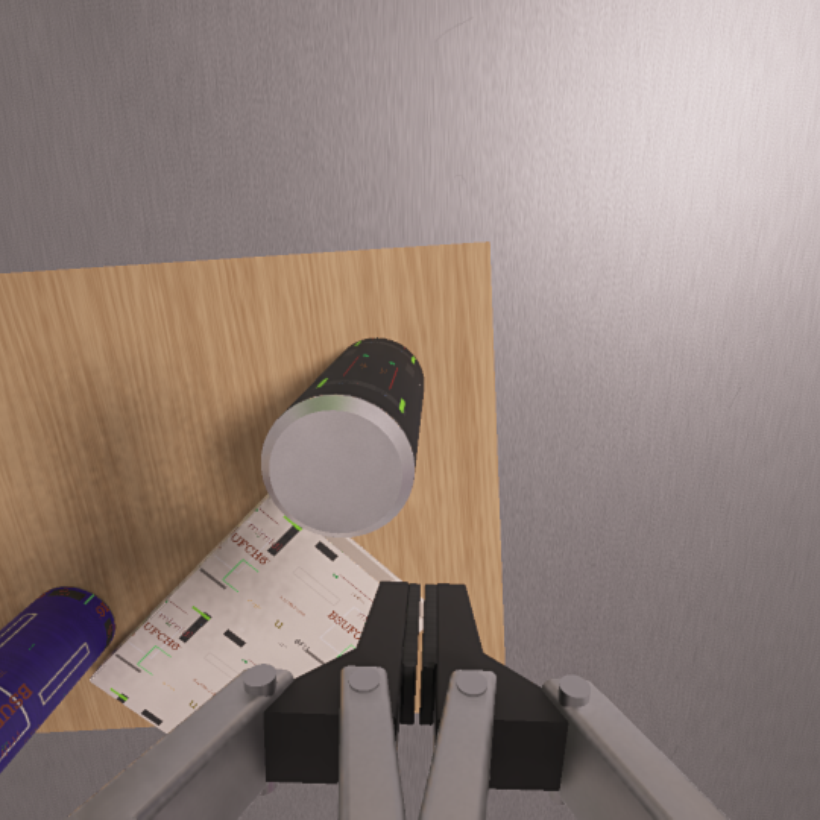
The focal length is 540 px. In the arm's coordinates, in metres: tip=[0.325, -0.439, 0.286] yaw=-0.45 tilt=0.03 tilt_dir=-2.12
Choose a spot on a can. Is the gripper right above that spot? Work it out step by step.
Can: at (348, 442)
Spot straight below the gripper: (433, 378)
Error right in the image ~ -0.027 m
Error up in the image ~ 0.008 m, ignoring height (the point only appears below the landing spot because of the viewpoint)
Image right, in the arm's axes = (cos(yaw), sin(yaw)) = (cos(-0.45), sin(-0.45)) = (0.900, -0.435)
Image up, in the arm's axes = (-sin(yaw), cos(yaw)) = (0.435, 0.900)
Move = error right * image right + error up * image up = -0.027 * (0.900, -0.435) + 0.008 * (0.435, 0.900) = (-0.021, 0.019) m
Target = tip + move = (0.325, -0.439) + (-0.021, 0.019) = (0.304, -0.420) m
Length of the move = sqrt((-0.021)**2 + 0.019**2) = 0.028 m
Lined up (within 0.02 m)? 0.028 >= 0.02, so no
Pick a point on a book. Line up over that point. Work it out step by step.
Book: at (246, 617)
Spot straight below the gripper: (433, 378)
Error right in the image ~ -0.108 m
Error up in the image ~ -0.152 m
Image right, in the arm's axes = (cos(yaw), sin(yaw)) = (cos(-0.45), sin(-0.45)) = (0.900, -0.435)
Image up, in the arm's axes = (-sin(yaw), cos(yaw)) = (0.435, 0.900)
Move = error right * image right + error up * image up = -0.108 * (0.900, -0.435) + (-0.152) * (0.435, 0.900) = (-0.163, -0.090) m
Target = tip + move = (0.325, -0.439) + (-0.163, -0.090) = (0.162, -0.529) m
Length of the move = sqrt((-0.163)**2 + (-0.090)**2) = 0.186 m
Lined up to begin with (within 0.02 m)? 0.186 >= 0.02, so no
